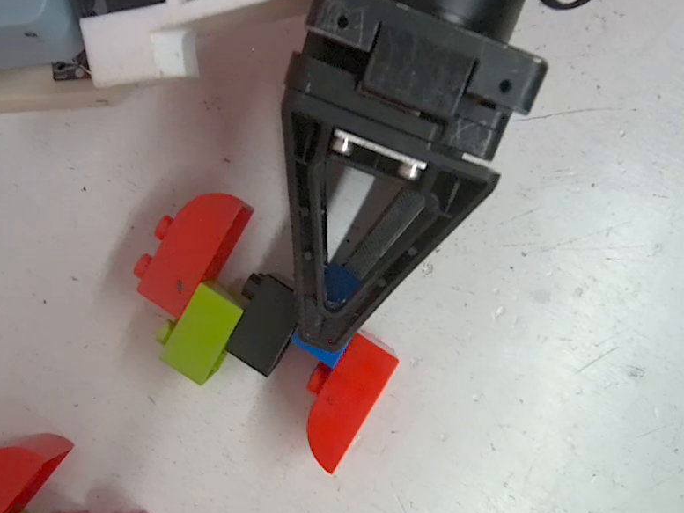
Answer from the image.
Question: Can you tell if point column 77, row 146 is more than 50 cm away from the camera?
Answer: no

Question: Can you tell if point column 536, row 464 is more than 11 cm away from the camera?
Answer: yes

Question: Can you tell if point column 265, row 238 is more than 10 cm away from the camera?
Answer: yes

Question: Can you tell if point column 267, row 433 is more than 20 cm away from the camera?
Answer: yes

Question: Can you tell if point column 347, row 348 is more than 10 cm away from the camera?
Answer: yes

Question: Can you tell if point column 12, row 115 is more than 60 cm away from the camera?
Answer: no

